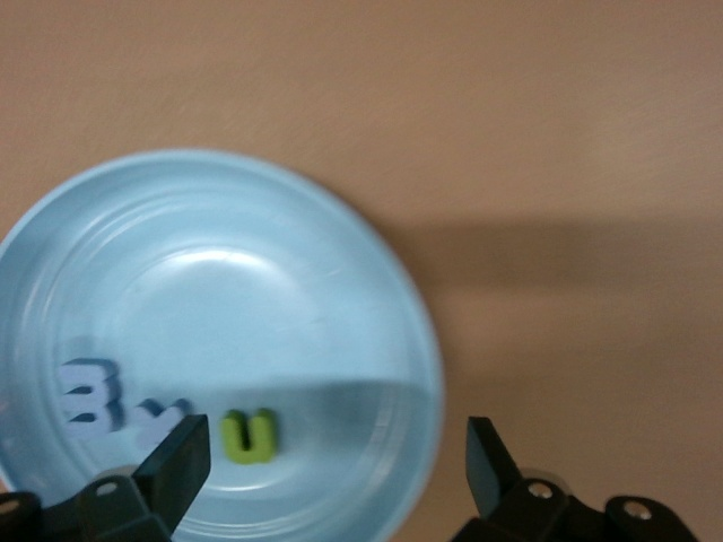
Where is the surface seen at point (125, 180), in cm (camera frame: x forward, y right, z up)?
(17.4, -9.6, 3.8)

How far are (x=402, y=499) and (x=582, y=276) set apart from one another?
0.122 metres

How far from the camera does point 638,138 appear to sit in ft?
0.585

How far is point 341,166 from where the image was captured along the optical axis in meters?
0.188

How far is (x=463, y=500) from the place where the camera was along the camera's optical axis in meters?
0.207

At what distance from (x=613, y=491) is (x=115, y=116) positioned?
283mm

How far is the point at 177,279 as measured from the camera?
0.641ft

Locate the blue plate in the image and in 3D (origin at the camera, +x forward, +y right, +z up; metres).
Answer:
[374,305], at (0.187, 0.004, -0.013)

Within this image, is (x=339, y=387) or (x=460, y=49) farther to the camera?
(x=339, y=387)

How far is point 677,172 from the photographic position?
0.589 ft

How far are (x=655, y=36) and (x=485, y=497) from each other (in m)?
0.184

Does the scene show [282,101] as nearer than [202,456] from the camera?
No

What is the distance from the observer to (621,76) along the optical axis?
0.175 metres

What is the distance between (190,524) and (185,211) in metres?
0.150

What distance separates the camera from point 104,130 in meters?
0.192

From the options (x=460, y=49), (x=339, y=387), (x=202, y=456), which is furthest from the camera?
(x=339, y=387)

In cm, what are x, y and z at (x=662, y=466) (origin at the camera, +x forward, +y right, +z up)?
(19.9, 13.6, -8.8)

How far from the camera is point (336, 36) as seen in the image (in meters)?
0.180
